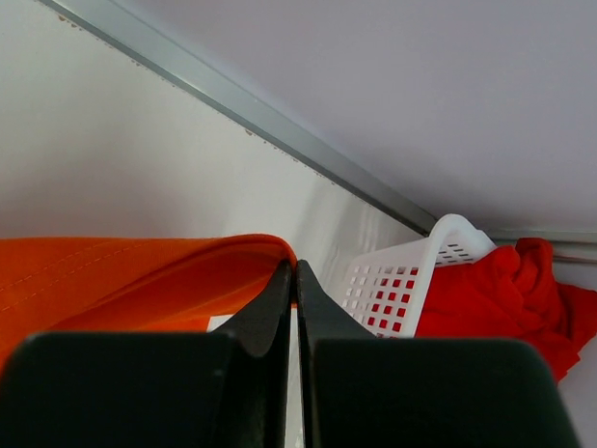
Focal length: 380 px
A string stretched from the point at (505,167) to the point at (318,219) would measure 0.152 m.
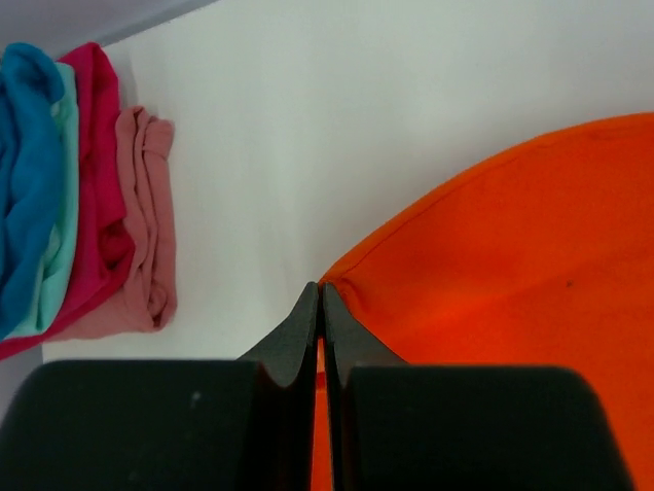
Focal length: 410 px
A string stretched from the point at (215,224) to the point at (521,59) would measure 0.273 m.
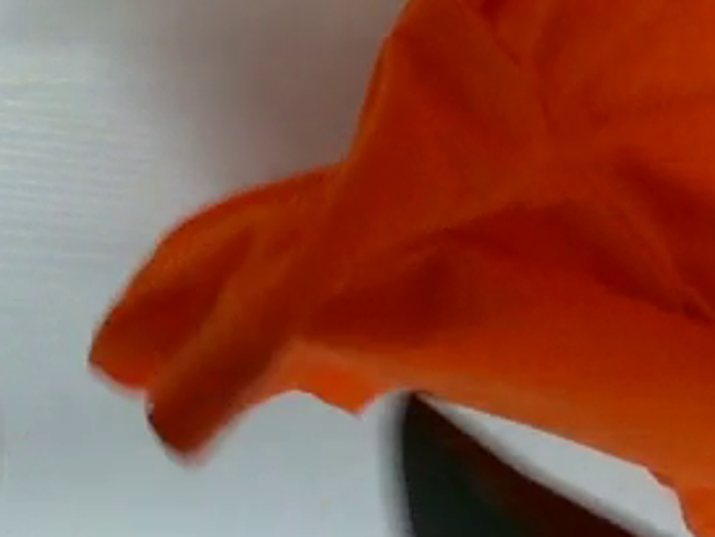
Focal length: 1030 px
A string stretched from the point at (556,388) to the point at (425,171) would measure 0.048 m.
